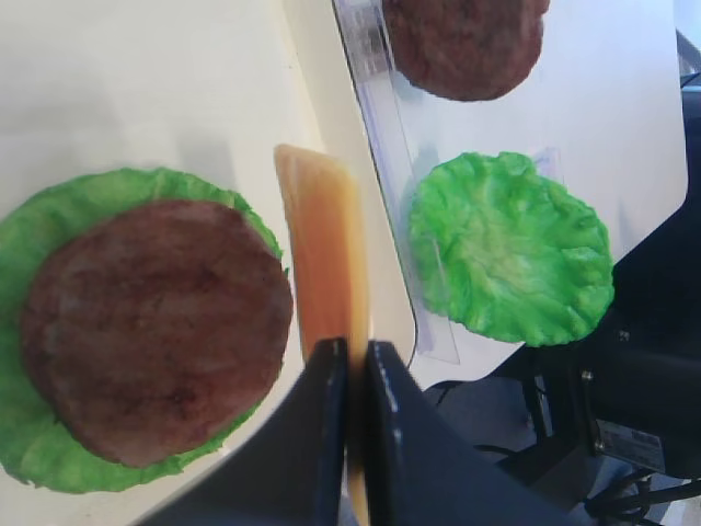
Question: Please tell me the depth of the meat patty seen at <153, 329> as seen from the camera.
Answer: 0.181 m.

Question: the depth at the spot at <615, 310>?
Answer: 0.523 m.

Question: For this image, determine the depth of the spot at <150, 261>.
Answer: 0.180 m.

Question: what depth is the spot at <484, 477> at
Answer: 0.068 m.

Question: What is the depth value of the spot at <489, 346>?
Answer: 0.378 m.

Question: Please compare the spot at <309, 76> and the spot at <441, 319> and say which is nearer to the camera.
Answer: The spot at <309, 76>.

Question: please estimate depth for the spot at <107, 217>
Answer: 0.180 m.

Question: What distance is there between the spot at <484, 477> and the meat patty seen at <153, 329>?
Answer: 0.140 m.

